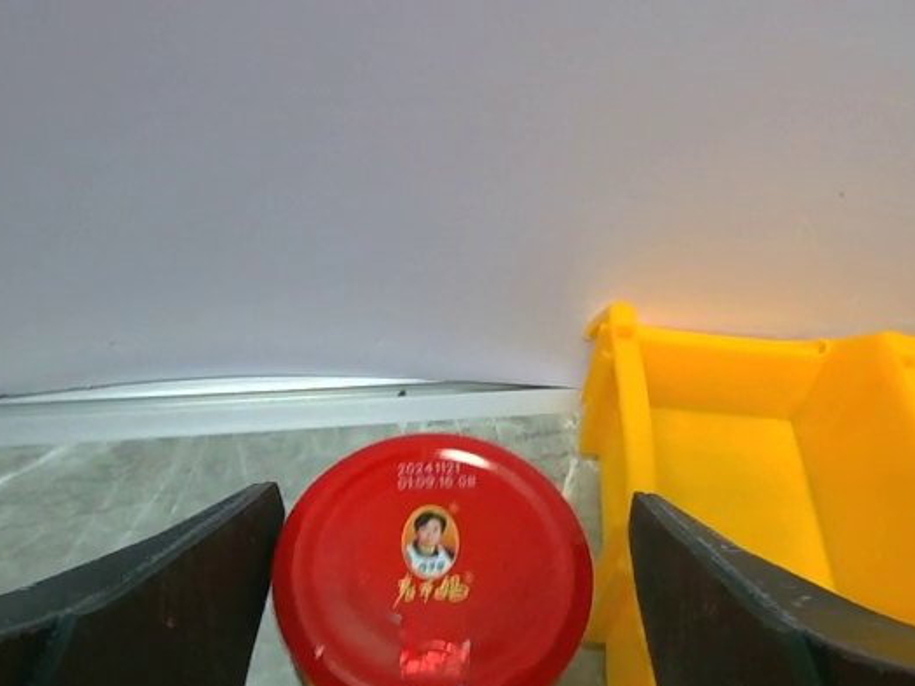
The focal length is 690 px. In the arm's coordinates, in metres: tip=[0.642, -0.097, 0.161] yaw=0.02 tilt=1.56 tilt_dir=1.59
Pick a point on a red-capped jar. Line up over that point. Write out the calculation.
Red-capped jar: pixel (433, 585)
Where the gripper would land: (454, 504)
Error right in the picture ≈ -0.004 m
Error up in the picture ≈ -0.026 m
Picture right, in the arm's axes = (cos(yaw), sin(yaw)) = (cos(0.02), sin(0.02)) = (1.000, 0.020)
Picture up, in the arm's axes = (-sin(yaw), cos(yaw)) = (-0.020, 1.000)
Move = error right × picture right + error up × picture up = -0.004 × (1.000, 0.020) + (-0.026) × (-0.020, 1.000) = (-0.003, -0.026) m
New position = tip + move = (0.642, -0.097) + (-0.003, -0.026) = (0.639, -0.123) m
Distance to move = √((-0.003)² + (-0.026)²) = 0.026 m
Lined up before the move (within 0.02 m)? 0.026 ≥ 0.02, so no
